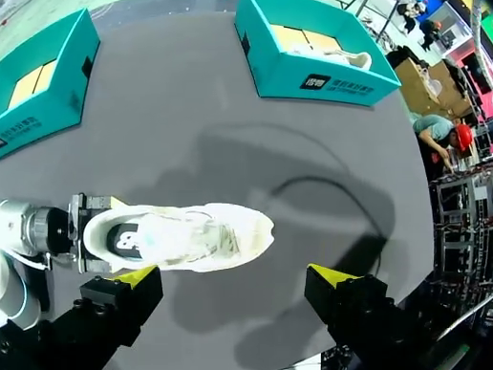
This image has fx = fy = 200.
<question>width of the shoe near (206,238) in m?</question>
<answer>0.087</answer>
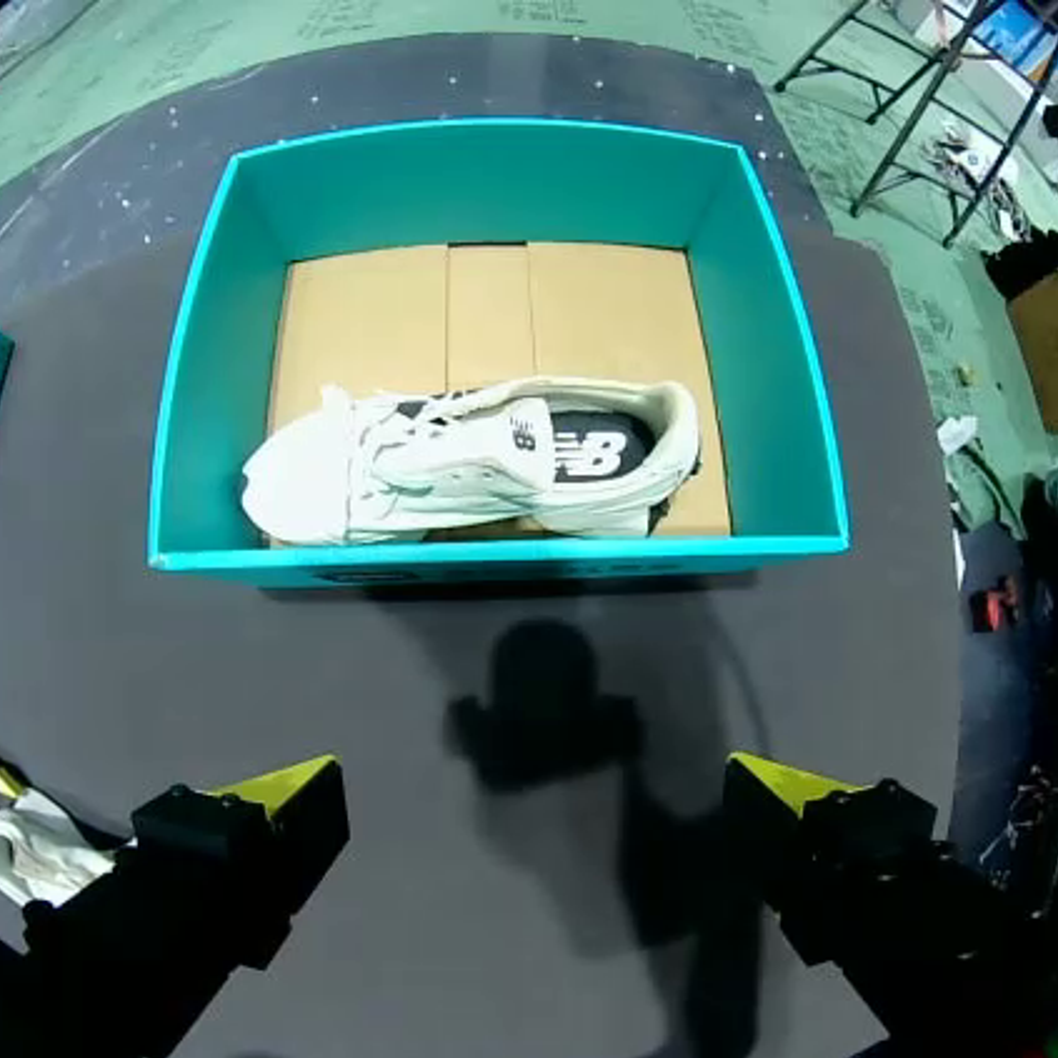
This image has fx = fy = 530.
<question>width of the white sneaker near (581,456) in m?</question>
<answer>0.072</answer>
